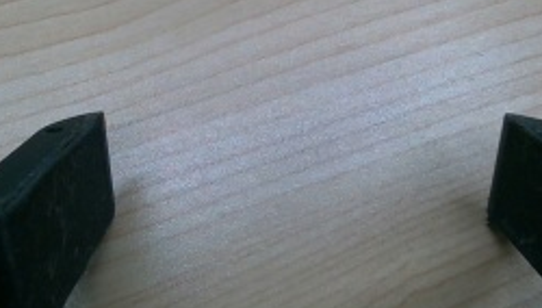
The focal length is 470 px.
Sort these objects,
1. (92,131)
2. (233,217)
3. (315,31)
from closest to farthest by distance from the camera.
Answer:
(92,131)
(233,217)
(315,31)

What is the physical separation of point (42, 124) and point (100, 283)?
0.132 ft

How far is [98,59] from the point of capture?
0.381 ft

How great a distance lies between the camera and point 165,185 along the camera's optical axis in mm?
104

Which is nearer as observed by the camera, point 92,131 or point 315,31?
point 92,131

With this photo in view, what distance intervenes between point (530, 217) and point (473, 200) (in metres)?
0.025

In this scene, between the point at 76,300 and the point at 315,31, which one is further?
the point at 315,31

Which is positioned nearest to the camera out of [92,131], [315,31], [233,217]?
[92,131]

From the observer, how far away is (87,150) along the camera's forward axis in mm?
76

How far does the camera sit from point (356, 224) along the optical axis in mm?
102

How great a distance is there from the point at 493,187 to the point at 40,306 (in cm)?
8.5

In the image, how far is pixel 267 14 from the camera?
0.124 metres

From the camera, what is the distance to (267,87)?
0.376 ft

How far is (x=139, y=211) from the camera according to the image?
0.102 meters

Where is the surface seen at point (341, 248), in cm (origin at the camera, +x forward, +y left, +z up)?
(10.0, -1.4, -1.9)

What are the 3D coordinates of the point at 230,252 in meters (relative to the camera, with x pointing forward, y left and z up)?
(0.099, 0.008, -0.020)

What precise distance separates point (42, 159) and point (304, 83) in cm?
6.6

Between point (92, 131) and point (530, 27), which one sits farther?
point (530, 27)

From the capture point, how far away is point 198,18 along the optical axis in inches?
4.82

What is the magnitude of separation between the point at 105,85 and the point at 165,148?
2.3cm

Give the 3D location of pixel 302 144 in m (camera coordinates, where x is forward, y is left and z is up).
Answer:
(0.109, -0.007, 0.002)

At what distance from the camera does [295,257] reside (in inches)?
3.89
